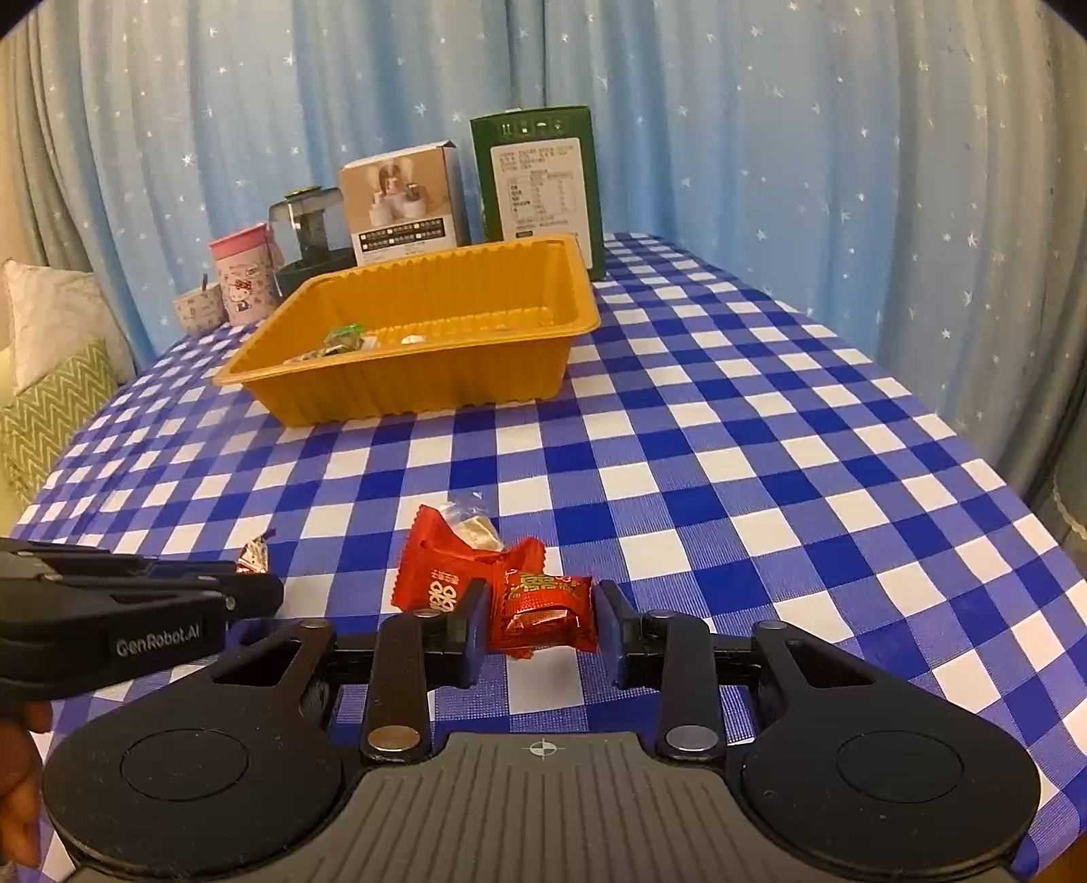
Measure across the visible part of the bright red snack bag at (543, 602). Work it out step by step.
Actual size ≈ 2.1 cm
Opposite edges: (543, 573), (543, 647)
Size in pixels = 647 − 573 = 74 px
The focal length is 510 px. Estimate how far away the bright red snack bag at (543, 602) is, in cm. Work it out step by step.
Depth = focal length × actual size / size in pixels = 510 × 2.1 / 74 = 14.5 cm
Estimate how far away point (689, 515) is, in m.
0.242
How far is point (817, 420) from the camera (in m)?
0.293
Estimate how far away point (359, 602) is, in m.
0.220
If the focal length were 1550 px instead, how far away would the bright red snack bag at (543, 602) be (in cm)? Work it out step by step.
Depth = focal length × actual size / size in pixels = 1550 × 2.1 / 74 = 44.0 cm
